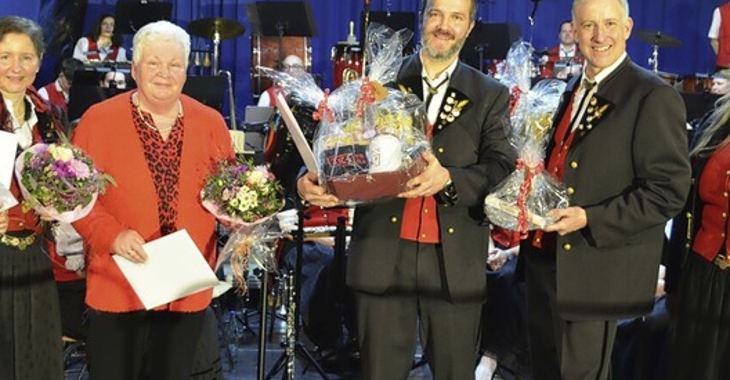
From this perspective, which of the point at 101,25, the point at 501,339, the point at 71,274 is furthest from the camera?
the point at 101,25

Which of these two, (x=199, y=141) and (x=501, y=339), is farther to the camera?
(x=501, y=339)

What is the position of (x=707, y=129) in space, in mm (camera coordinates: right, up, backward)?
(1384, 246, -3690)

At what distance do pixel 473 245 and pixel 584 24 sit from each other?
2.99ft

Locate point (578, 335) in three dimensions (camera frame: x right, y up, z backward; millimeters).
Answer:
(778, -529, -3339)

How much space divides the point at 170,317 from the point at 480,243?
1.17 meters

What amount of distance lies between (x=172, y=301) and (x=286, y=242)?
2.51m

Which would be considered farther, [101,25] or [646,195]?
[101,25]

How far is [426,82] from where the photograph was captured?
3.45m

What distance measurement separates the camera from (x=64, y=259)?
179 inches

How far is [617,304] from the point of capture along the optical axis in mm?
3327

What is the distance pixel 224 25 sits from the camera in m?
11.9

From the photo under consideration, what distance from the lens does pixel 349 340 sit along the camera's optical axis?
18.9ft

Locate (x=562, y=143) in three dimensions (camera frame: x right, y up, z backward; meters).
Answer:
(0.74, 0.18, -3.46)

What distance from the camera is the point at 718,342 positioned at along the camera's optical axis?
11.2ft

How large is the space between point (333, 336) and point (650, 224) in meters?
2.88

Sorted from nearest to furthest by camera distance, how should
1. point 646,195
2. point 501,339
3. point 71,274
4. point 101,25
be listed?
point 646,195
point 71,274
point 501,339
point 101,25

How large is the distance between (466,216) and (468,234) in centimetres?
7

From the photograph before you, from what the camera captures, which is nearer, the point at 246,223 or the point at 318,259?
the point at 246,223

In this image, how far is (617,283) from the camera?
333 centimetres

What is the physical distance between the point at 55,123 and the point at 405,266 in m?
1.51

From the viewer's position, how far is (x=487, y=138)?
3.41m

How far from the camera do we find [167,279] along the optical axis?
10.6 feet
